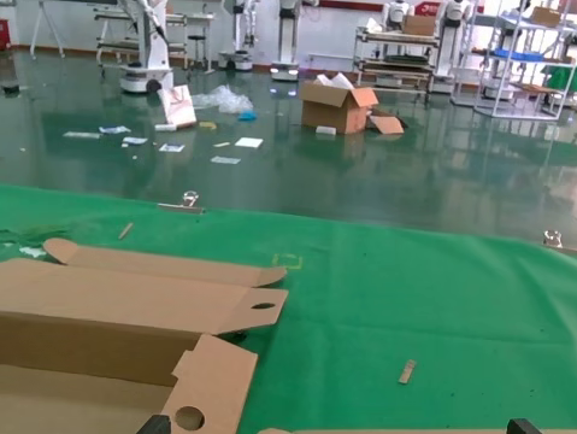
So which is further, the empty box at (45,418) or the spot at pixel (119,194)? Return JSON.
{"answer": "spot at pixel (119,194)"}
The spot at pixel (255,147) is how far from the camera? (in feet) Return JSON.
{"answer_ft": 12.5}
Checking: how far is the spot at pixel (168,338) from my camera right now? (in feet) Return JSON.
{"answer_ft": 1.3}
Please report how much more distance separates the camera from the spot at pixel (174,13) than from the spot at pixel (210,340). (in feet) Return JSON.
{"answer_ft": 19.3}
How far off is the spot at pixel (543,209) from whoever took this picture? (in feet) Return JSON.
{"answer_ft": 9.6}
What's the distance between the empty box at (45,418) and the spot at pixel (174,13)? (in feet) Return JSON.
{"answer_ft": 21.9}
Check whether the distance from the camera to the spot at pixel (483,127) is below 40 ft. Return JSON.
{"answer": true}
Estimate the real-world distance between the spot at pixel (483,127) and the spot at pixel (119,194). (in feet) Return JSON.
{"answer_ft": 11.3}
